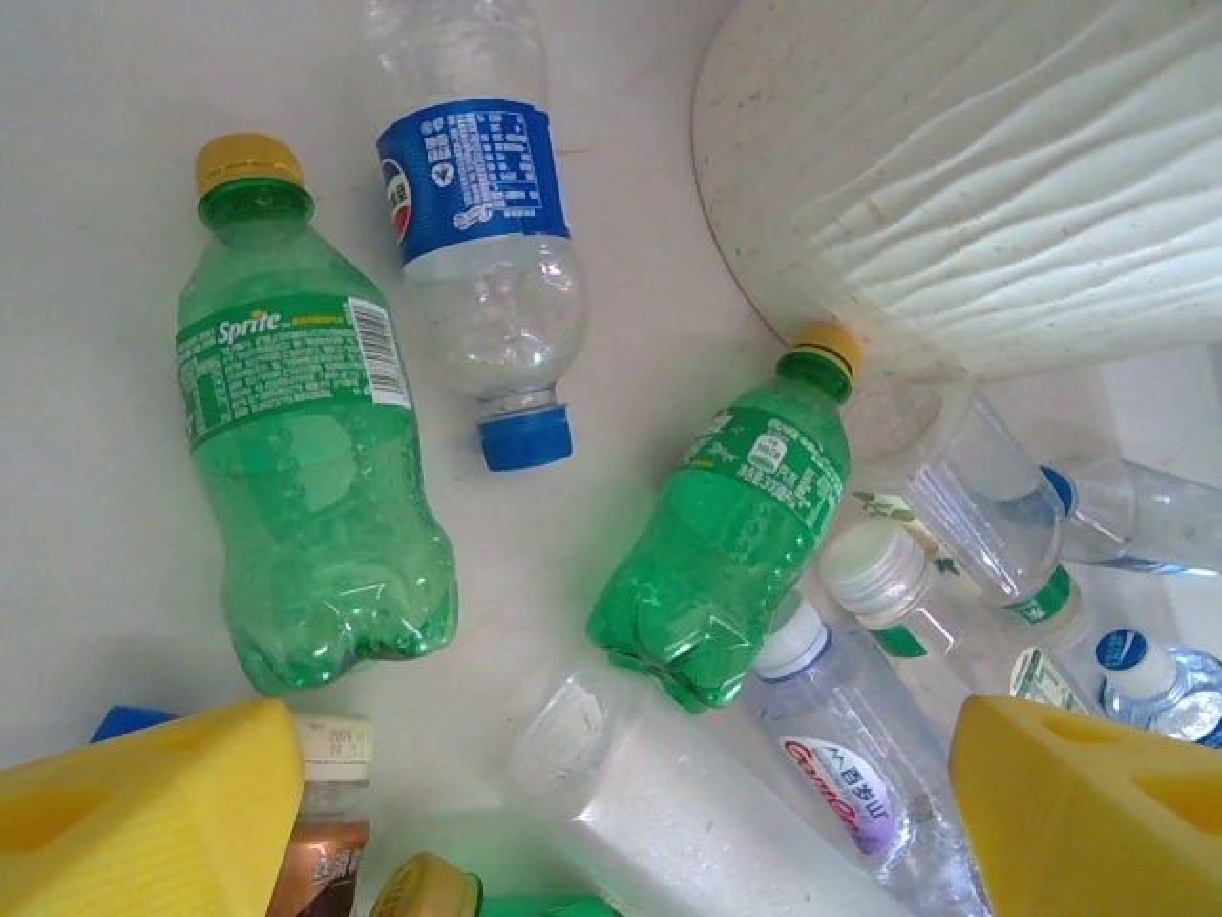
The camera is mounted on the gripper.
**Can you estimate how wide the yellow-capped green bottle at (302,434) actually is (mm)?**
57

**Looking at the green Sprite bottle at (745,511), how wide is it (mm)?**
55

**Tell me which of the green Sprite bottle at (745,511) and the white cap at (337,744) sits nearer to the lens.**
white cap

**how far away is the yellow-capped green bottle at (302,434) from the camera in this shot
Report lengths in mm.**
189

